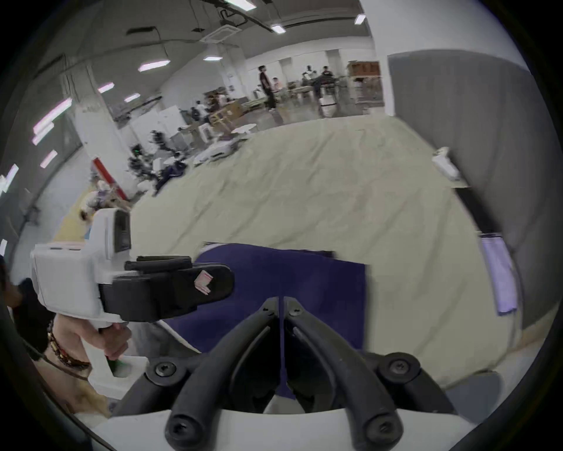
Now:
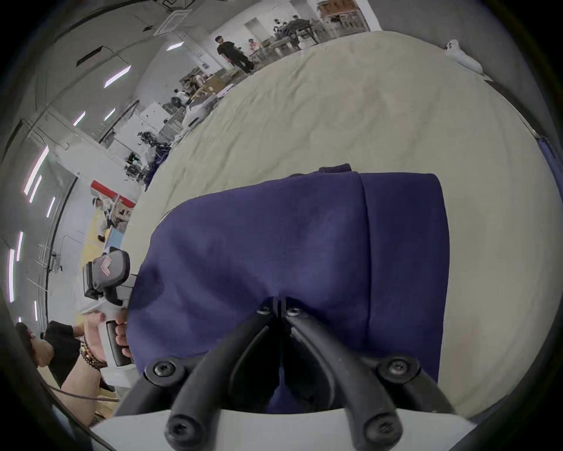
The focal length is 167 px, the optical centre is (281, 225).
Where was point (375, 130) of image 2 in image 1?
[353, 232]
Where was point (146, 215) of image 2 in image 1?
[157, 224]
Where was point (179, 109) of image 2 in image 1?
[195, 123]
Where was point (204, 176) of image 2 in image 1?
[233, 221]
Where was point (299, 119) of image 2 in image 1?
[311, 207]
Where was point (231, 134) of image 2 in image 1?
[258, 193]
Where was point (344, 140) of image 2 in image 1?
[334, 234]
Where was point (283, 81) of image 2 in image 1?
[304, 158]
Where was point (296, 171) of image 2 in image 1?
[304, 245]
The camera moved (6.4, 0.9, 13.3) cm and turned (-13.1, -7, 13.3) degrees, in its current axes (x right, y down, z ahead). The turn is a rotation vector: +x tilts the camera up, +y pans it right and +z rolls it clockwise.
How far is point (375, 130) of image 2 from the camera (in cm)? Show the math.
Same point in image 1: (353, 232)
Lens distortion: too large to triangulate
Depth ≈ 13.4 cm
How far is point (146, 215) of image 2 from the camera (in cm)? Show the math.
Same point in image 1: (157, 224)
Lens distortion: too large to triangulate
Depth ≈ 50.5 cm
